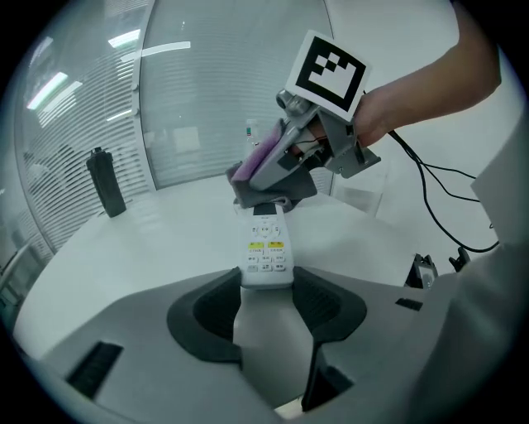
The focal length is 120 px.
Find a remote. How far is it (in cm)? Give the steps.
Pixel: (264, 245)
Opposite edges: (239, 248), (290, 245)
Span in the image = sqrt((290 - 239)^2 + (248 - 245)^2) = 51 px
True span ≈ 4.6 cm
Distance from the camera = focal length * true span / span in the image = 120 * 4.6 / 51 = 10.8 cm
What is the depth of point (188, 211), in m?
0.233
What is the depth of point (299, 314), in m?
0.082
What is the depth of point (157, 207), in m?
0.261
